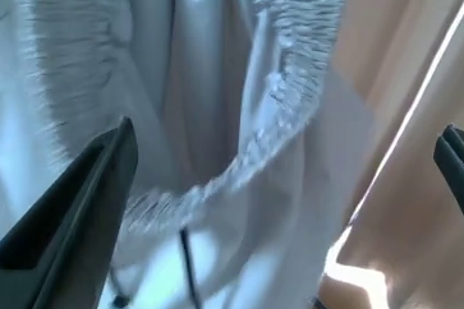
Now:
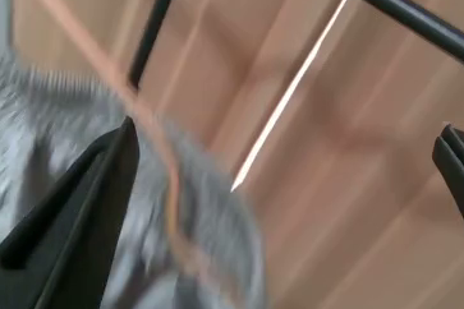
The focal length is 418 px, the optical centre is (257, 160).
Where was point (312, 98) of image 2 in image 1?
out of view
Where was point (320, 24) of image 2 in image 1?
out of view
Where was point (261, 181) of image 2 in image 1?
[457, 70]
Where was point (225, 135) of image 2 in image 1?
[412, 25]
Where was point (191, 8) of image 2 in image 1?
out of view
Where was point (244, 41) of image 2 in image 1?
out of view
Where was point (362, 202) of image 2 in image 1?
out of view
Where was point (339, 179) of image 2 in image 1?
out of view
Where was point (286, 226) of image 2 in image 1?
out of view
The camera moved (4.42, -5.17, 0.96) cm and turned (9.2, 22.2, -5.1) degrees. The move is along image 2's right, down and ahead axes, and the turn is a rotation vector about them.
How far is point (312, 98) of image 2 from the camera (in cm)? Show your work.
Same point in image 1: out of view, so can't triangulate
Depth ≈ 65.0 cm
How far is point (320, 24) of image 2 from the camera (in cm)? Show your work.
Same point in image 1: out of view, so can't triangulate
Depth ≈ 60.0 cm
